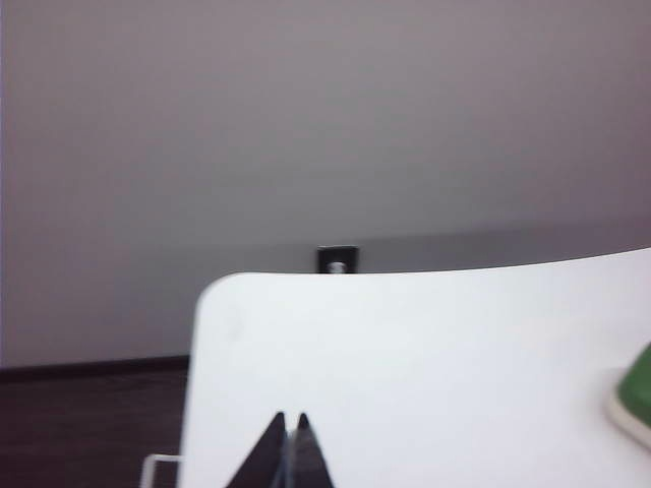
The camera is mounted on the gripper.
Operator: Distance from camera: which is greater, the small dark wall socket at <337, 259> or the spot at <569, 469>?
Robot: the small dark wall socket at <337, 259>
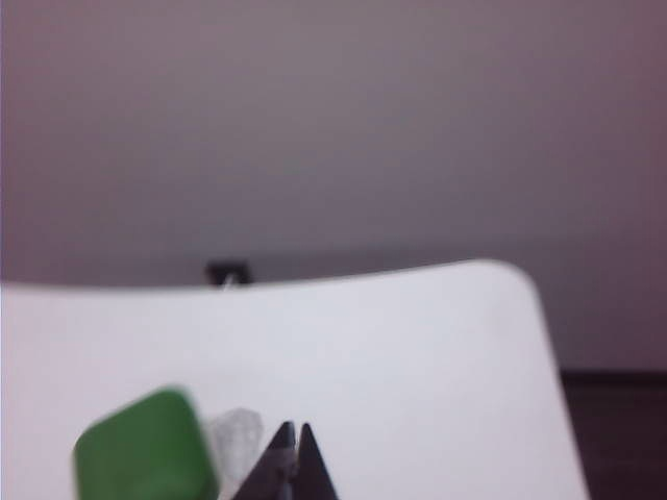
Operator: Distance from camera: which is greater, the spot at <511, 31> or the foam mahjong at <146, 450>?
Robot: the spot at <511, 31>
